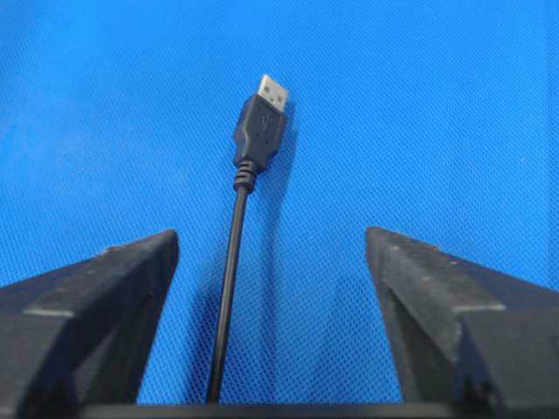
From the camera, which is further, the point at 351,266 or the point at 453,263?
the point at 351,266

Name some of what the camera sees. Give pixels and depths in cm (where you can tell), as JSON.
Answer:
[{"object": "wire", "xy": [229, 278]}, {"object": "plug", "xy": [262, 123], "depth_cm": 18.9}]

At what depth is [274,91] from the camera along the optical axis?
7.75 inches

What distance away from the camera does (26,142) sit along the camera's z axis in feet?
0.683

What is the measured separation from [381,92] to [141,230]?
0.100m

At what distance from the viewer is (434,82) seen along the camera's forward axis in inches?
8.32

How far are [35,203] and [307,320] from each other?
4.02 inches

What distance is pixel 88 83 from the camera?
221 mm

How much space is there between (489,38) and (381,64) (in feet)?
0.145

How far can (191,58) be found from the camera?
0.225 m

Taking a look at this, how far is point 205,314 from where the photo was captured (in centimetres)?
17.2

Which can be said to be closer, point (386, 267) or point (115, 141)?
point (386, 267)

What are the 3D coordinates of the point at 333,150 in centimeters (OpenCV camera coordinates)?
(2.0, -2.3, 19.9)

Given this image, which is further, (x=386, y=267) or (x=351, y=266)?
(x=351, y=266)

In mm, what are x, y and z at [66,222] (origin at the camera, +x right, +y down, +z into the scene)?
(-70, 2, 191)

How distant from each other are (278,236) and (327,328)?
0.034 metres

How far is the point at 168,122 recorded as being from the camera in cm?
20.9

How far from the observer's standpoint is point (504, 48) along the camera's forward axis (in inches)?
8.57
